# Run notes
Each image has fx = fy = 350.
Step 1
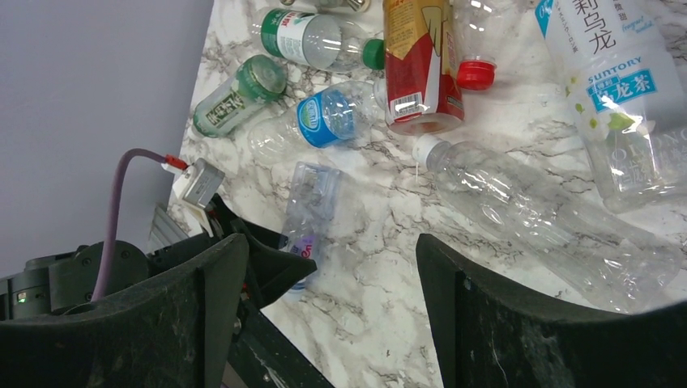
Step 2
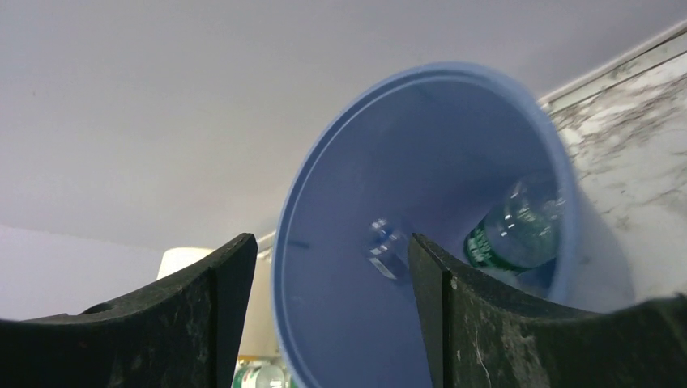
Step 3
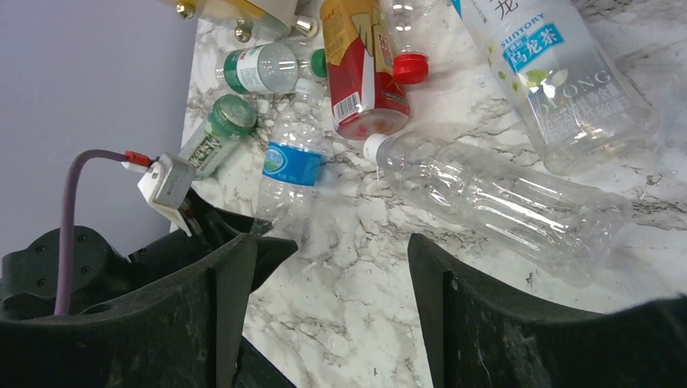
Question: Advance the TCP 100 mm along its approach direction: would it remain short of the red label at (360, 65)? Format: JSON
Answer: {"result": true}

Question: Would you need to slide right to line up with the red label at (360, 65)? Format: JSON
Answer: {"result": true}

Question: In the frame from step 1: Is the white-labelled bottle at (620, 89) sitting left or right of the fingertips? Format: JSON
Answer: {"result": "right"}

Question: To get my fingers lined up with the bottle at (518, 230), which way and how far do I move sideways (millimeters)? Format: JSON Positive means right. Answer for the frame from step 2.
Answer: {"right_mm": 146}

